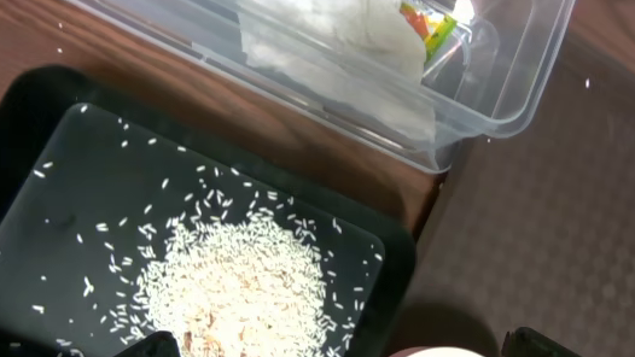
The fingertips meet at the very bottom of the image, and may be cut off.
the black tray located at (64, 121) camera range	268 mm
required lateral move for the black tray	left
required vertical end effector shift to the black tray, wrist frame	up: 11 mm
